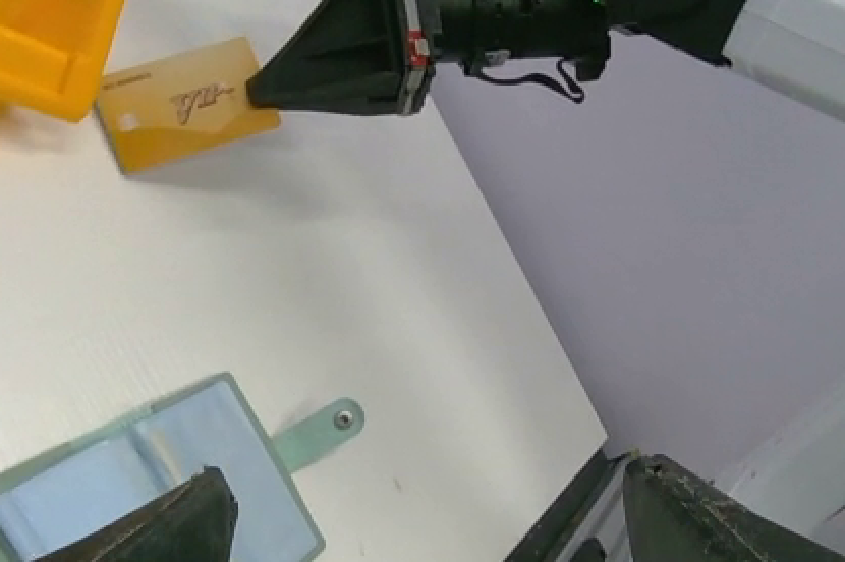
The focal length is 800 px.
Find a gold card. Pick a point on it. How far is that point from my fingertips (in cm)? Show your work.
Where the fingertips would meet: at (429, 473), depth ≈ 14.9 cm
Gold card: at (180, 106), depth ≈ 41.7 cm
Forward = object depth - fingertip depth = 41.7 - 14.9 = 26.8 cm
Right of the fingertips ≈ -14.2 cm
Down from the fingertips ≈ -15.8 cm
Total distance = √(forward² + right² + down²) = √(26.8² + (-14.2)² + (-15.8)²) = 34.2 cm
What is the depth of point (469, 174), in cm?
83.7
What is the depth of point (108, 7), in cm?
34.8
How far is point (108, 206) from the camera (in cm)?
39.1
